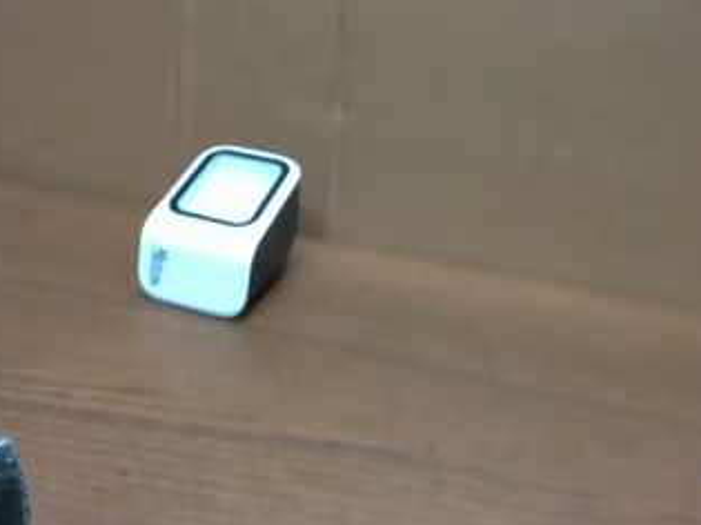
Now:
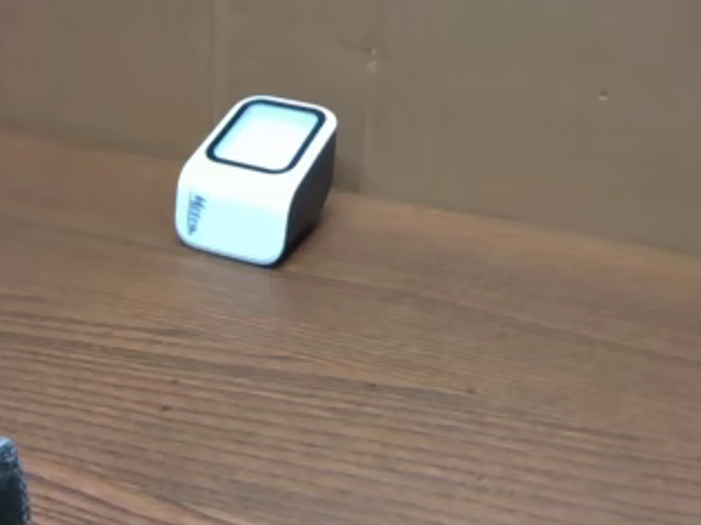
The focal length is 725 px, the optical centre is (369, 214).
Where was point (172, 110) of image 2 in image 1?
[138, 156]
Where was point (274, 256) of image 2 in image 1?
[237, 309]
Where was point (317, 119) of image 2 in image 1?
[281, 170]
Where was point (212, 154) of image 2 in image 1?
[176, 206]
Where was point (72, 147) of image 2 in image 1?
[36, 194]
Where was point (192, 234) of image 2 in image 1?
[155, 287]
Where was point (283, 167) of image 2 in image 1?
[247, 220]
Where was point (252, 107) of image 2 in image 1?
[216, 158]
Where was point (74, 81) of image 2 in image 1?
[39, 127]
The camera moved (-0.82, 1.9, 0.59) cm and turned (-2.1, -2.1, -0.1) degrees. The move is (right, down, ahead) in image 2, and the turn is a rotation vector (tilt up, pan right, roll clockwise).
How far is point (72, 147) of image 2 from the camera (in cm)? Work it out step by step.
Match in image 1: (36, 194)
Lens distortion: small
Corrected for the turn = (36, 194) rotated by (2.1, 2.1, 0.1) degrees = (67, 167)
Shift in y = 167 − 147 = 20 px
Pixels from centre = 167 − 214 = -47 px
Depth = (focal length × move down − pixels from centre × move ahead) ÷ shift = (725 × 1.9 − (-47) × 0.59) ÷ 20 = (1377.5 − (-27.73)) ÷ 20 = 1405.23 ÷ 20 = 70.3 cm
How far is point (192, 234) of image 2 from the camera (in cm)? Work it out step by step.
Match in image 1: (155, 287)
Lens distortion: small
Corrected for the turn = (155, 287) rotated by (2.1, 2.1, 0.1) degrees = (184, 259)
Shift in y = 259 − 234 = 25 px
Pixels from centre = 259 − 214 = 45 px
Depth = (focal length × move down − pixels from centre × move ahead) ÷ shift = (725 × 1.9 − 45 × 0.59) ÷ 25 = (1377.5 − 26.55) ÷ 25 = 1350.95 ÷ 25 = 54.0 cm
